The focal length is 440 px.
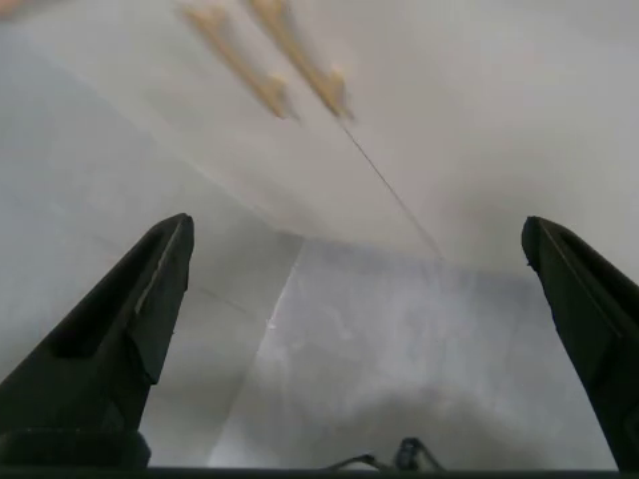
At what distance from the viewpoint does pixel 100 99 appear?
0.700 m

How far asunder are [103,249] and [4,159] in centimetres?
20.0

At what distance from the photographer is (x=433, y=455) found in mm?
745

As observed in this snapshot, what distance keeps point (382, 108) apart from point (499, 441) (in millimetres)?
585

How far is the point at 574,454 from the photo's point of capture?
2.083 ft

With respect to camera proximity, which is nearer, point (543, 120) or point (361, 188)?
point (543, 120)

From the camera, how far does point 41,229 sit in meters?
0.691

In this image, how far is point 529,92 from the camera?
0.320m

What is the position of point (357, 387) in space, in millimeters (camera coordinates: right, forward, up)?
(79, 890, -305)

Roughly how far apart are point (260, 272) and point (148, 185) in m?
0.329

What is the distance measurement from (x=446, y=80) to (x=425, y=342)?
61.2 centimetres

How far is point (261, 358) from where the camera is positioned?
41.51 inches

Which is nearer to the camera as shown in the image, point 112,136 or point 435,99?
point 435,99

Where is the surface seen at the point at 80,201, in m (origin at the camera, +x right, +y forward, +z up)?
(-0.394, 0.724, 0.063)

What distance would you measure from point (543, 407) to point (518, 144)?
50.4 cm

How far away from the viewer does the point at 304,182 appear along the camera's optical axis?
652 millimetres

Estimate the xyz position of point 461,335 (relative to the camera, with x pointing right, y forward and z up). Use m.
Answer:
(0.269, 0.815, -0.183)

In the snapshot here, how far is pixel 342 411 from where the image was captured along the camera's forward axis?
883mm

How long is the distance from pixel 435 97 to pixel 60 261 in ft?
2.123

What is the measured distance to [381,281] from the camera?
0.971 m

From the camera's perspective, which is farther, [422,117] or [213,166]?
[213,166]
